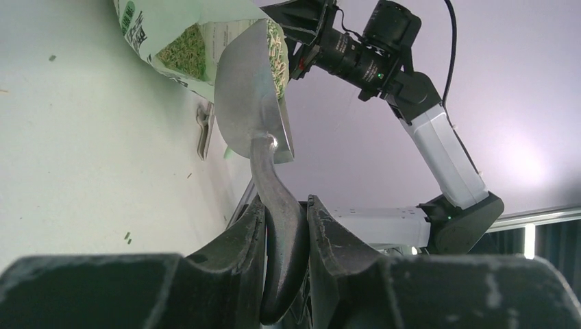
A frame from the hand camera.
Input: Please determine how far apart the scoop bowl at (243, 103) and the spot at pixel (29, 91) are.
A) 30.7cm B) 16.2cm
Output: B
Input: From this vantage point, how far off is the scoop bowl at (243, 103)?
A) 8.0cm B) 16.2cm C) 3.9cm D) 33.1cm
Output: B
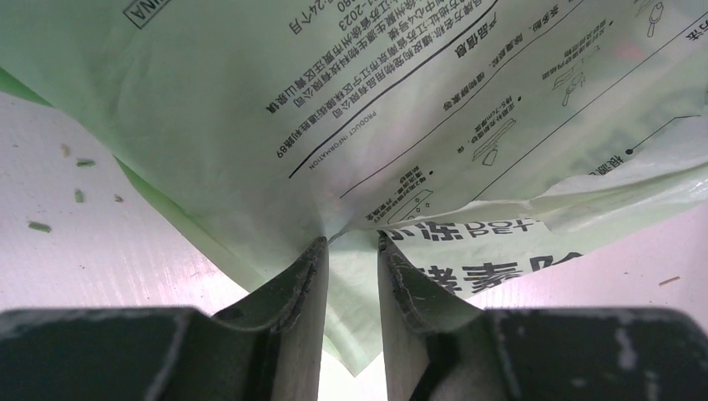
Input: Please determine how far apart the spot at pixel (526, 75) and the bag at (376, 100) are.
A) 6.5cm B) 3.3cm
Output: A
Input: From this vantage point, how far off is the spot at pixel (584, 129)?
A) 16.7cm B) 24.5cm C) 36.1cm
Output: A
